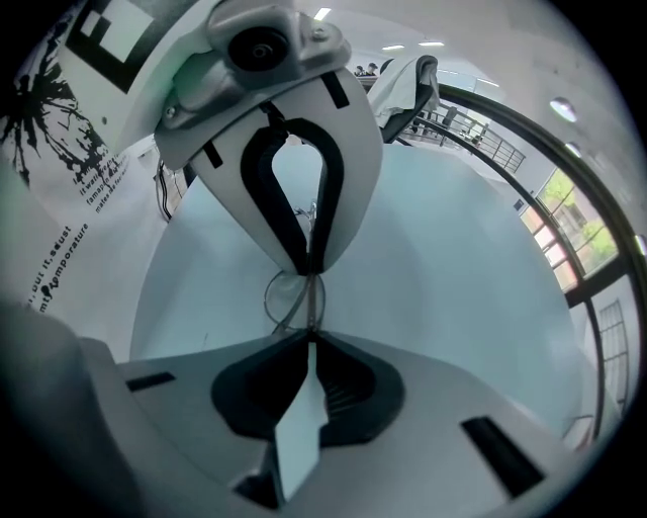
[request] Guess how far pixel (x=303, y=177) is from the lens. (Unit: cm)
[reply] The camera is 24.8 centimeters from pixel (x=303, y=177).
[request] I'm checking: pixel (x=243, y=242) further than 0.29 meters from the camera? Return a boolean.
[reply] false
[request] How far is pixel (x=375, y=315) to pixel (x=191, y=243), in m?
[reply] Looks like 0.244 meters.
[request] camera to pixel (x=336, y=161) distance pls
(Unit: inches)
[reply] Its depth is about 3.4 inches.
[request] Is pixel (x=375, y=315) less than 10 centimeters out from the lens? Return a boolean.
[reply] false
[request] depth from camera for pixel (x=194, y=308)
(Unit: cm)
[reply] Estimated at 13.3 centimeters.
